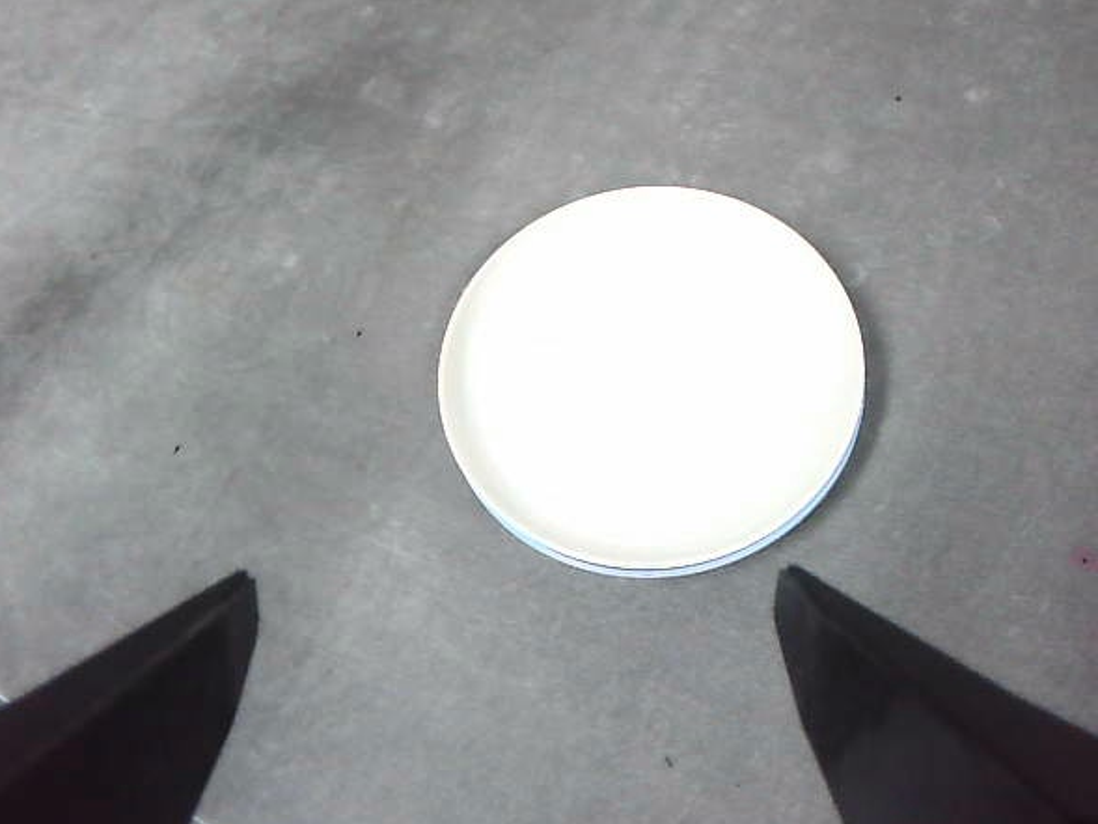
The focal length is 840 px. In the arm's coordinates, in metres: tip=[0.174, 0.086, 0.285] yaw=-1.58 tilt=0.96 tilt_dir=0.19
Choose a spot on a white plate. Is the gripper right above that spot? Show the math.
White plate: at (653, 368)
Where the gripper would land: (691, 811)
Gap right in the image ≈ 0.004 m
Gap up in the image ≈ 0.204 m
Image right, in the arm's axes = (cos(yaw), sin(yaw)) = (cos(-1.58), sin(-1.58)) = (-0.009, -1.000)
Image up, in the arm's axes = (-sin(yaw), cos(yaw)) = (1.000, -0.009)
Move = gap right · image right + gap up · image up = 0.004 · (-0.009, -1.000) + 0.204 · (1.000, -0.009) = (0.204, -0.006) m
Goal = tip + move = (0.174, 0.086) + (0.204, -0.006) = (0.378, 0.080) m
Length of the move = √(0.204² + (-0.006)²) = 0.204 m
Lined up (within 0.02 m)? 0.204 ≥ 0.02, so no
